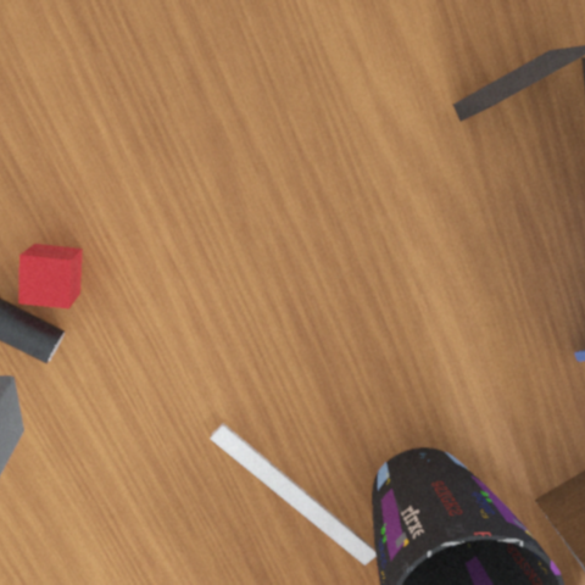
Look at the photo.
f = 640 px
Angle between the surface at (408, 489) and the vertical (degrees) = 8
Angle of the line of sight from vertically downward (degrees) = 18
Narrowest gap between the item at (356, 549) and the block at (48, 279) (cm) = 11.4
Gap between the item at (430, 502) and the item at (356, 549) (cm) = 1.8
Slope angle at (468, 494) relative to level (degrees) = 84
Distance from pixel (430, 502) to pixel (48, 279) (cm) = 22.6
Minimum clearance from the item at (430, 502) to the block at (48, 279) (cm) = 20.1
